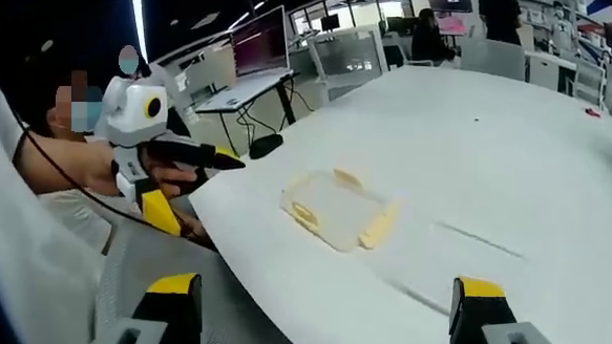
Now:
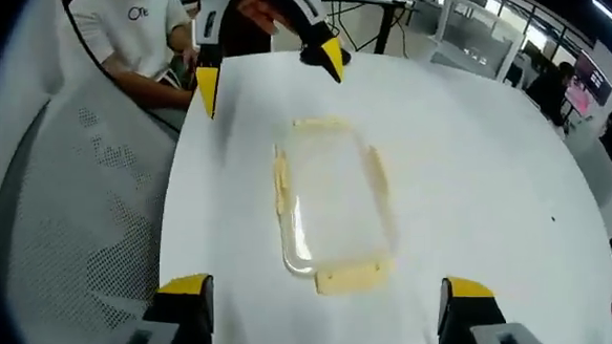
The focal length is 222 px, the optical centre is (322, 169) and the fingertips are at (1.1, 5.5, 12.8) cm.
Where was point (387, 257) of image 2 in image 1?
[384, 207]
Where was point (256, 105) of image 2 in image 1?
[242, 201]
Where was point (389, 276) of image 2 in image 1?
[395, 214]
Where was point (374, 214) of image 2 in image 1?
[362, 197]
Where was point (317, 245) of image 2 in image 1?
[346, 229]
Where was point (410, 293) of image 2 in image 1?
[414, 213]
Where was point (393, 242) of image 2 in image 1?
[381, 201]
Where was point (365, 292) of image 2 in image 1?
[391, 229]
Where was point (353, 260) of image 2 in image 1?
[370, 220]
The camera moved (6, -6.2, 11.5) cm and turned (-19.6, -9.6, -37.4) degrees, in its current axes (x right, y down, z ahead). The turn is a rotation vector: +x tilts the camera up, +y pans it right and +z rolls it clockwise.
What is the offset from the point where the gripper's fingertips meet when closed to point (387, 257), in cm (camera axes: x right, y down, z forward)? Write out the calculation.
Match in image 1: (384, 207)
Lens distortion: small
Corrected for the turn = (384, 207) rotated by (19.6, 9.6, 37.4) degrees = (408, 178)
Parallax in y = 178 − 257 = -79 px
Pixels from centre = 178 − 169 = 9 px
Depth = (focal length × move down − pixels from centre × move ahead) / parallax = (222 × (-6.2) − 9 × 11.5) / (-79) = (-1376.4 − 103.5) / (-79) = -1479.9 / (-79) = 18.7 cm
Right of the camera ≈ 6.0 cm
Down from the camera ≈ 8.1 cm
Offset = (right, down, depth) − fingertips = (6.0, 8.1, 18.7) − (1.1, 5.5, 12.8) = (4.9, 2.6, 5.9) cm
Between the fingers? no
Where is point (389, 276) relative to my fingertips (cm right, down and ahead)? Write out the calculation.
Match in image 1: (395, 214)
Lens distortion: too large to triangulate
Depth by eye ≈ 18.0 cm
Right of the camera ≈ 6.2 cm
Down from the camera ≈ 9.8 cm
Offset = (right, down, depth) − fingertips = (6.2, 9.8, 18.0) − (1.1, 5.5, 12.8) = (5.1, 4.3, 5.2) cm
Between the fingers? no
